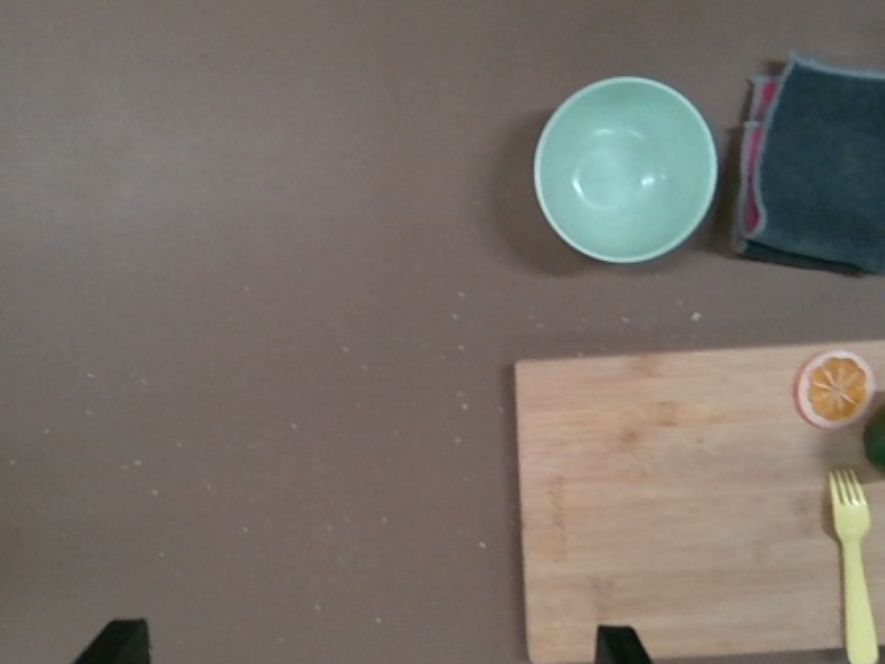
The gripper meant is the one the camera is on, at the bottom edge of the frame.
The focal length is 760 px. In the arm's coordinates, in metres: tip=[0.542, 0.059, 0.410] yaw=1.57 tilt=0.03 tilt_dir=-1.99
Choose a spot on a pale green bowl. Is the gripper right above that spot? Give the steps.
Pale green bowl: at (627, 149)
Going straight down, the gripper lands at: (427, 390)
Gap right in the image ~ 0.142 m
Gap up in the image ~ 0.173 m
Image right, in the arm's axes = (cos(yaw), sin(yaw)) = (cos(1.57), sin(1.57)) = (0.001, 1.000)
Image up, in the arm's axes = (-sin(yaw), cos(yaw)) = (-1.000, 0.001)
Move = gap right * image right + gap up * image up = 0.142 * (0.001, 1.000) + 0.173 * (-1.000, 0.001) = (-0.173, 0.142) m
Target = tip + move = (0.542, 0.059) + (-0.173, 0.142) = (0.369, 0.201) m
Length of the move = sqrt((-0.173)**2 + 0.142**2) = 0.224 m
Lined up (within 0.02 m)? 0.224 >= 0.02, so no
